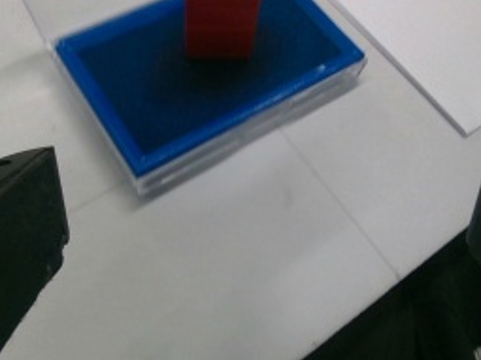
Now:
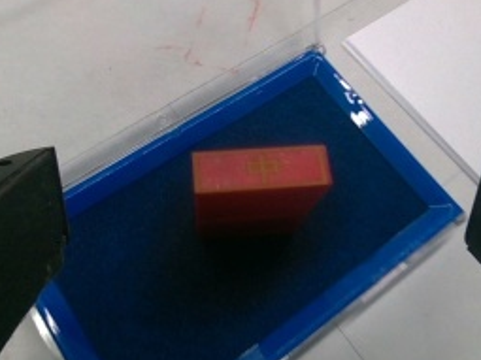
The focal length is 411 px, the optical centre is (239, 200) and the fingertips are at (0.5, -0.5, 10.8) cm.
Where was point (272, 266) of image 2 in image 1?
[233, 76]
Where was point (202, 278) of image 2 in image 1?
[187, 79]
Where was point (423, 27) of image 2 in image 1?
out of view
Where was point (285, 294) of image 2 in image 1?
[241, 91]
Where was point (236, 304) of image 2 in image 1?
[208, 94]
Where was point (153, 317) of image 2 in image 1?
[154, 98]
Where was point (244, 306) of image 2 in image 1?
[213, 95]
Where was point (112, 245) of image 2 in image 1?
[129, 59]
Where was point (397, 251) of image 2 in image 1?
[317, 74]
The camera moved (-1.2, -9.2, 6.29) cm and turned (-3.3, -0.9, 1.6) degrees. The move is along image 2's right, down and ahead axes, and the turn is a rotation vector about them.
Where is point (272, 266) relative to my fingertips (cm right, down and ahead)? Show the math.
Same point in image 1: (233, 76)
Lens distortion: small
Corrected for the turn = (233, 76) rotated by (3.3, 0.9, -1.6) degrees = (236, 50)
Shift in y = 50 − 266 = -216 px
Pixels from centre = 50 − 200 = -150 px
Depth = (focal length × move down − pixels from centre × move ahead) / shift = (411 × (-9.2) − (-150) × 6.29) / (-216) = (-3781.2 − (-943.5)) / (-216) = -2837.7 / (-216) = 13.1 cm
Right of the camera = (x − centre x) × depth / focal length = (272 − 239) × 13.1 / 411 = 1.1 cm
Down from the camera = (y − centre y) × depth / focal length = (266 − 200) × 13.1 / 411 = 2.1 cm
From the fingertips = (right, down, depth) − fingertips = (1.1, 2.1, 13.1) − (0.5, -0.5, 10.8) = (0.6, 2.6, 2.3) cm
If I closed now, would that point be between the fingertips? no
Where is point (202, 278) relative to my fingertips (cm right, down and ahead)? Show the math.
Same point in image 1: (187, 79)
Lens distortion: small
Corrected for the turn = (187, 79) rotated by (3.3, 0.9, -1.6) degrees = (189, 55)
Shift in y = 55 − 278 = -223 px
Pixels from centre = 55 − 200 = -145 px
Depth = (focal length × move down − pixels from centre × move ahead) / shift = (411 × (-9.2) − (-145) × 6.29) / (-223) = (-3781.2 − (-912.05)) / (-223) = -2869.15 / (-223) = 12.9 cm
Right of the camera = (x − centre x) × depth / focal length = (202 − 239) × 12.9 / 411 = -1.2 cm
Down from the camera = (y − centre y) × depth / focal length = (278 − 200) × 12.9 / 411 = 2.4 cm
From the fingertips = (right, down, depth) − fingertips = (-1.2, 2.4, 12.9) − (0.5, -0.5, 10.8) = (-1.7, 2.9, 2.1) cm
If I closed now, would that point be between the fingertips? no
